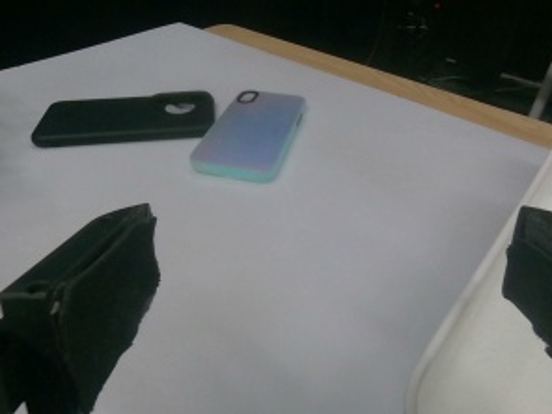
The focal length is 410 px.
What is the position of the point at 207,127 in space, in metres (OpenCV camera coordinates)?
(-0.063, -0.074, 0.381)

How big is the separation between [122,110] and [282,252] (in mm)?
238

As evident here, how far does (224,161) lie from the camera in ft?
1.100

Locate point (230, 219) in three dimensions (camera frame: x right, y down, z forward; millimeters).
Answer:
(-33, 9, 297)

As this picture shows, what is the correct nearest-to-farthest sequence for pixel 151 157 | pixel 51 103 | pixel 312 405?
pixel 312 405, pixel 151 157, pixel 51 103

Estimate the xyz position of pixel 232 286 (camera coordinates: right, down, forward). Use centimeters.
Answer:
(-2.7, 4.8, 25.0)

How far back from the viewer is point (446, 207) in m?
0.304

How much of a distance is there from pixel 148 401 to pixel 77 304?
0.525ft

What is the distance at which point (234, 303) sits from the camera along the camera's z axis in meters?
0.241

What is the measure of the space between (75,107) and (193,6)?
1.144m

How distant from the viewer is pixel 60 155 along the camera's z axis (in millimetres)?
359

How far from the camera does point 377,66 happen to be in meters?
1.598

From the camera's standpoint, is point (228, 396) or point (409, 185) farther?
point (409, 185)

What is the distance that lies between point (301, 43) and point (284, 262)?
5.085 feet

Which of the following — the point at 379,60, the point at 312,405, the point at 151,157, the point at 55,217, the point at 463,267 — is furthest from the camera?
the point at 379,60

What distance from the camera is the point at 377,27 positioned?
4.777 ft

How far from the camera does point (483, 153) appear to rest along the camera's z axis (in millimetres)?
361

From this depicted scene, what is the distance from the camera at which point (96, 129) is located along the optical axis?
0.374 meters

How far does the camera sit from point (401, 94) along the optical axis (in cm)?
50.0

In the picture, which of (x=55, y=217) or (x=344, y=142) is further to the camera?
(x=344, y=142)

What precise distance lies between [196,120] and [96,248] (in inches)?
13.06

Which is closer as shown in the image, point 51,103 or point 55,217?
point 55,217

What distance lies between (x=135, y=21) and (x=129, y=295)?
134.9 cm
